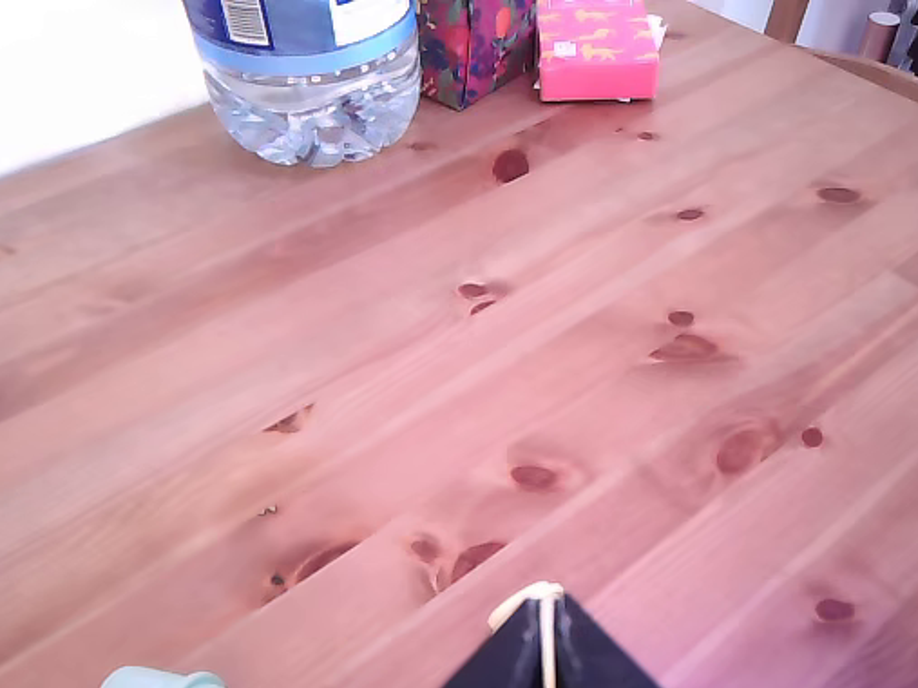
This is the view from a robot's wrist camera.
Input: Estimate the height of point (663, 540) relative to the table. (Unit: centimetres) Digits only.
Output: 0.0
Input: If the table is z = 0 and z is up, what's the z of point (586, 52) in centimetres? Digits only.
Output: 3.6
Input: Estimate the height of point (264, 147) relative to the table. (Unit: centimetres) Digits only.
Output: 1.7
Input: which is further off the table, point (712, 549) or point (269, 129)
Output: point (269, 129)
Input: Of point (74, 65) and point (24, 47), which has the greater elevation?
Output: point (24, 47)
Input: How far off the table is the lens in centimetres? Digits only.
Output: 33.5
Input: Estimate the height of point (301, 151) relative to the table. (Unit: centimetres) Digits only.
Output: 1.5
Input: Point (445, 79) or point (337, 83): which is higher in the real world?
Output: point (337, 83)
